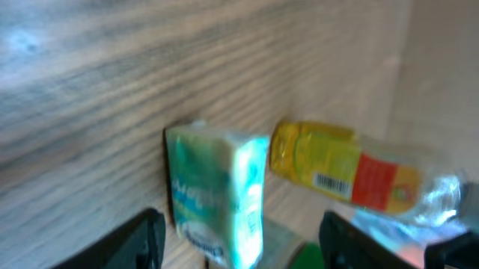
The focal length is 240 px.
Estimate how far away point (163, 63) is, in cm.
12.3
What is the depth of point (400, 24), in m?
0.539
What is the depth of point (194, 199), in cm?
12.9
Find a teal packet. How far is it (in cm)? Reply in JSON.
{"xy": [217, 157], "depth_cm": 11.3}
